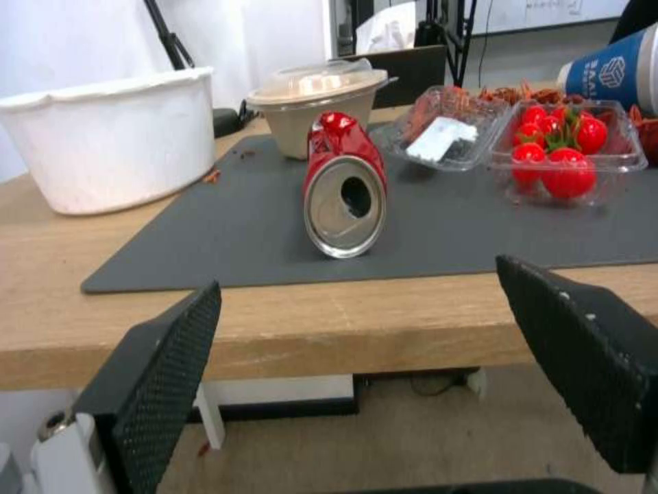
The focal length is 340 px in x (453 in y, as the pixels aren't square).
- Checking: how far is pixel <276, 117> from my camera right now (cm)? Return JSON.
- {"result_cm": 39.0}
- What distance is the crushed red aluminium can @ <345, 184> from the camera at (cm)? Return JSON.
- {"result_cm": 22.2}
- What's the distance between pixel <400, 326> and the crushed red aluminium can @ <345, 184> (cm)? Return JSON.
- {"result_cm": 8.3}
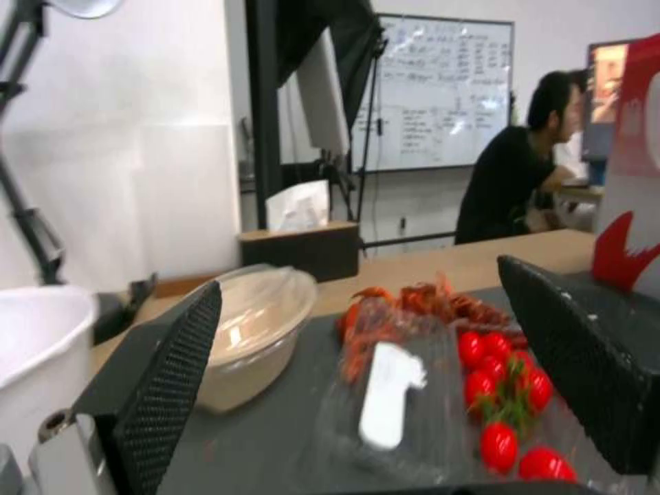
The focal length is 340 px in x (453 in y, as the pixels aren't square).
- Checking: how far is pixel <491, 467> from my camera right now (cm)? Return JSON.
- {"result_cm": 25.2}
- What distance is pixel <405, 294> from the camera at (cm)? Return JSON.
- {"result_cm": 51.8}
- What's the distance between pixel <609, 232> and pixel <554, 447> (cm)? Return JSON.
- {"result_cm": 43.0}
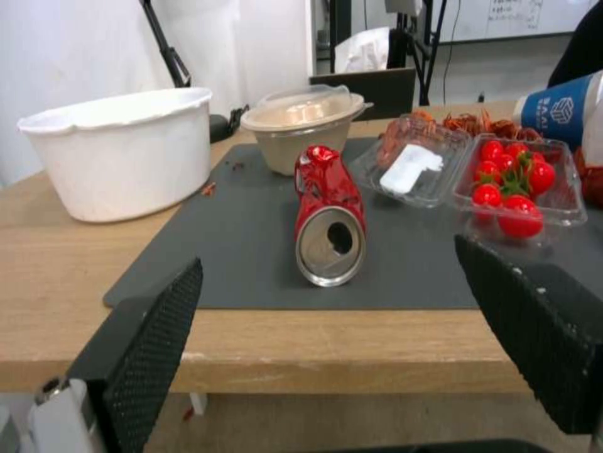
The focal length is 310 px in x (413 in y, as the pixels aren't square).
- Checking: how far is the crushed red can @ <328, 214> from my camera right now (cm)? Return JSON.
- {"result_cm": 22.4}
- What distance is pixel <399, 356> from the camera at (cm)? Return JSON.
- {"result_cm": 19.0}
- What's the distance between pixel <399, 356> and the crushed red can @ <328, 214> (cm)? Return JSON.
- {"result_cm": 8.6}
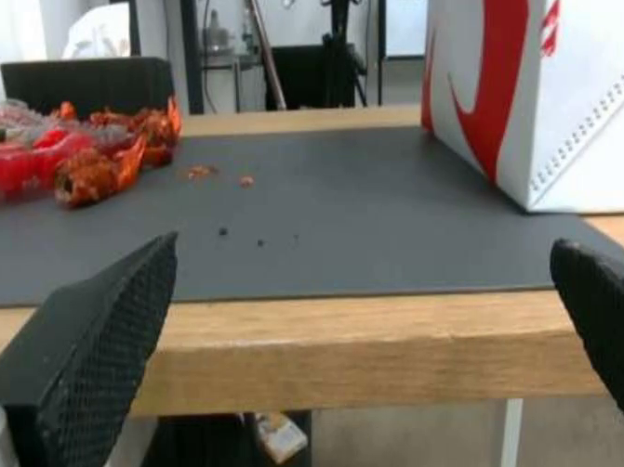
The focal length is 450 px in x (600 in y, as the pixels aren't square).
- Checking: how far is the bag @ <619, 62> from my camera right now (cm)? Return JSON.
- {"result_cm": 24.1}
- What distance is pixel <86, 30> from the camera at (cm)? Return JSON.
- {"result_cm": 74.1}
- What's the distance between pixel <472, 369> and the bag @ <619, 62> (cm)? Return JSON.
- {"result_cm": 17.2}
